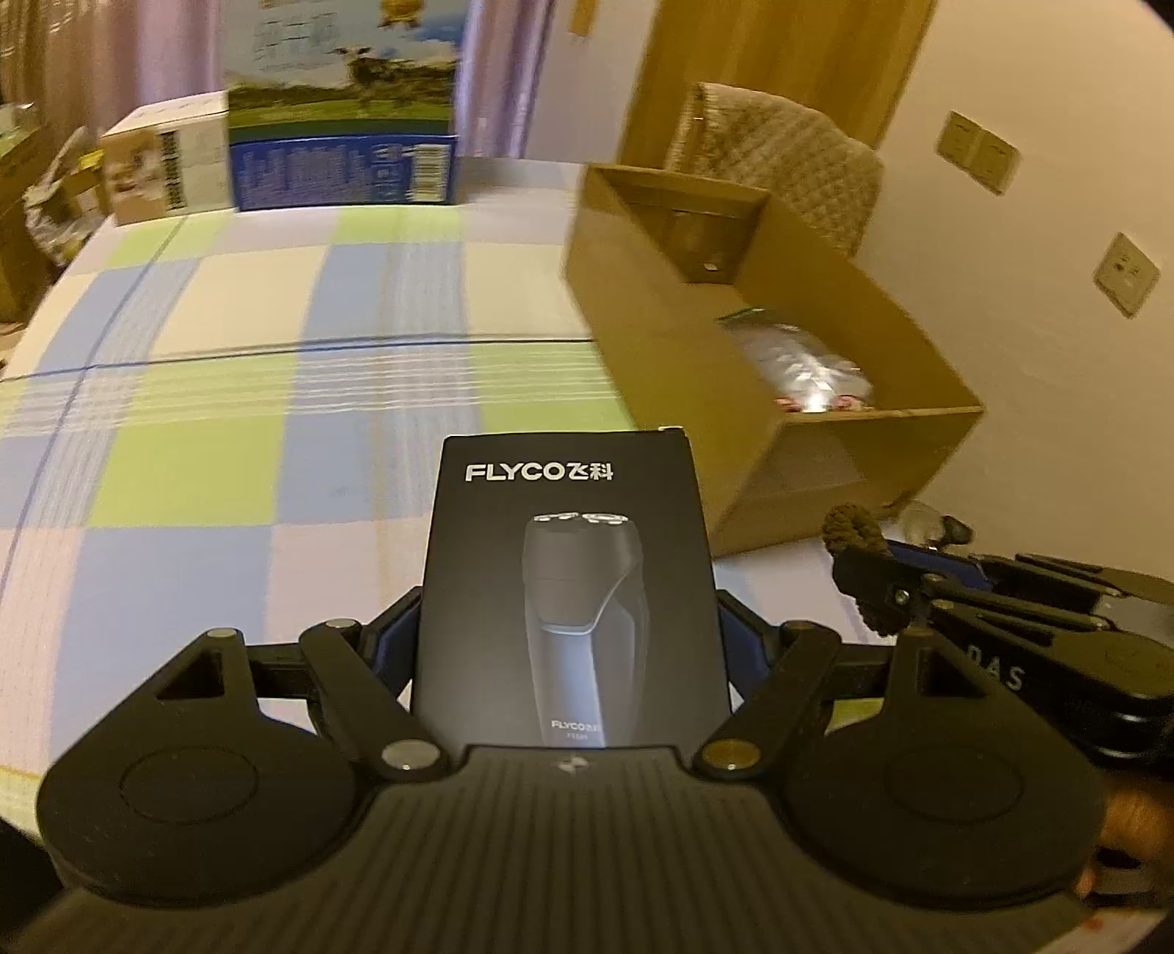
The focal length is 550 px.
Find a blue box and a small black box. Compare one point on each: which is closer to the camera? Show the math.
Blue box: pixel (323, 170), depth ~ 50.6 cm
Small black box: pixel (569, 610), depth ~ 12.6 cm
Compare the depths: 12.6 < 50.6
Closer to the camera: small black box
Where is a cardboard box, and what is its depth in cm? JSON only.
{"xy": [633, 246], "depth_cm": 35.6}
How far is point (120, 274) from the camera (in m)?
0.41
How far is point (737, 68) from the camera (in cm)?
65.4
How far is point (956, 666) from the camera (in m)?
0.07
